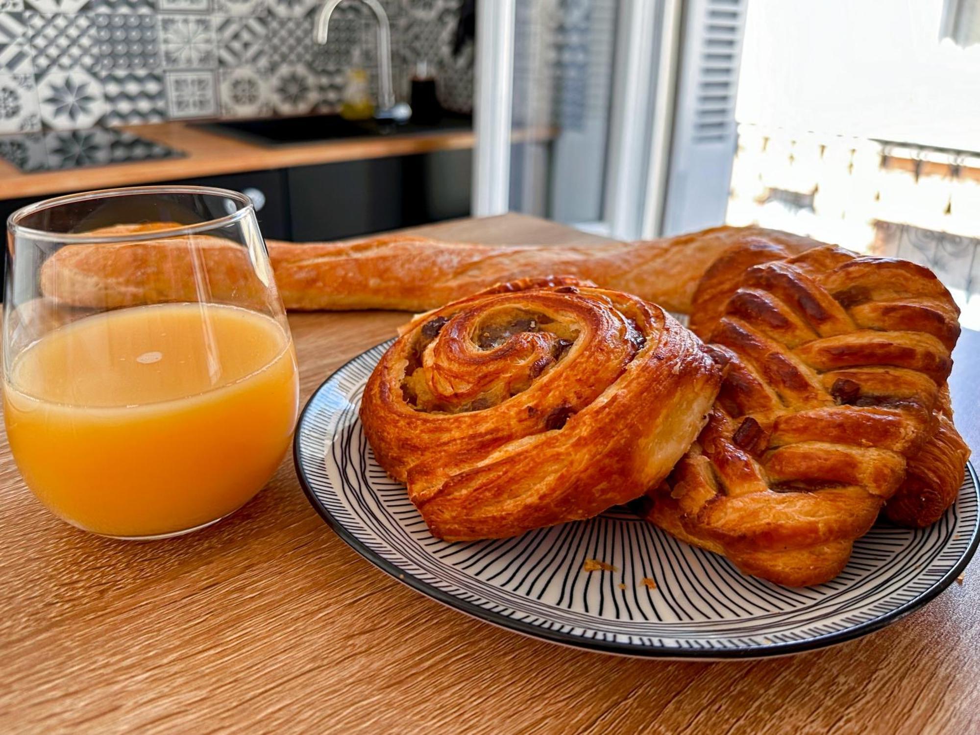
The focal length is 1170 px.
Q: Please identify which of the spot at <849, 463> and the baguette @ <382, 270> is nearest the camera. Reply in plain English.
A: The spot at <849, 463> sits closer.
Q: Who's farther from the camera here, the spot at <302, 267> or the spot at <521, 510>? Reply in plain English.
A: The spot at <302, 267> is deeper.
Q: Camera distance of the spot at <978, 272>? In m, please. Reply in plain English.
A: I'd estimate 1.031 metres.
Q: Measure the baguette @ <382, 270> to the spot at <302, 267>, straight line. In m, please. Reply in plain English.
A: I'd say 0.050 metres.
